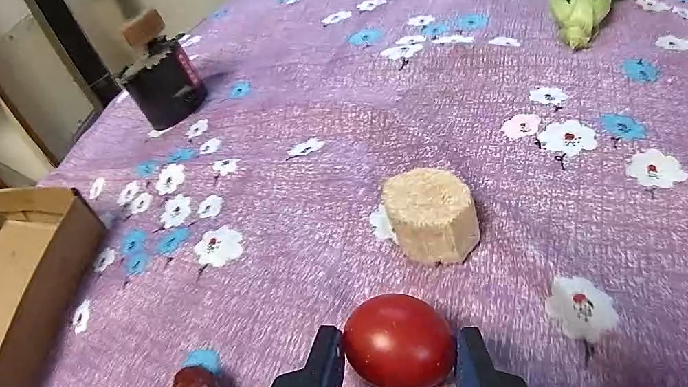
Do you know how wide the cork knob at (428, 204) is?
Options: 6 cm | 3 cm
3 cm
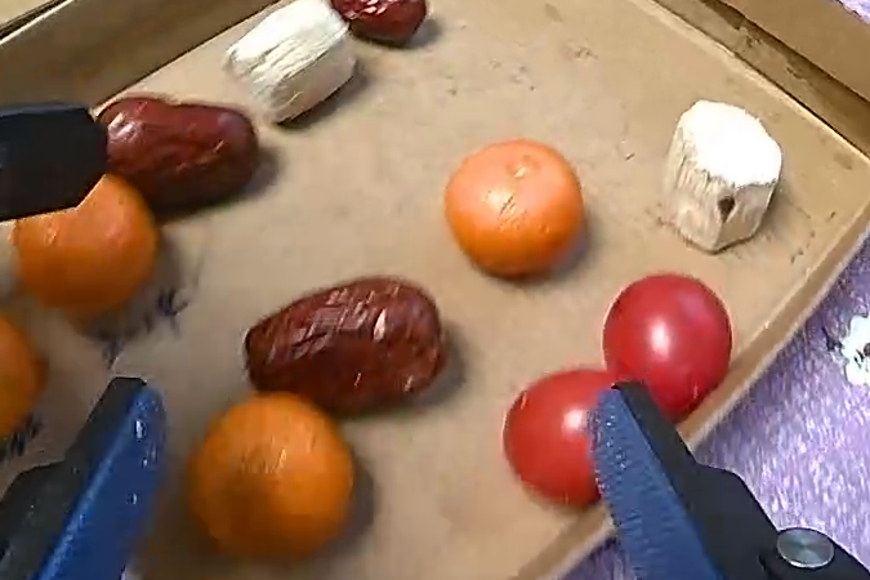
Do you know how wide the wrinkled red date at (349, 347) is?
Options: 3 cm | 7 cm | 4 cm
3 cm
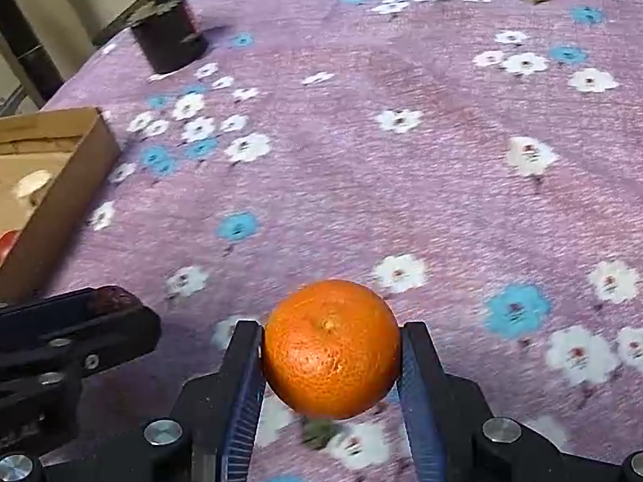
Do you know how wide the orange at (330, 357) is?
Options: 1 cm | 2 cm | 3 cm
3 cm
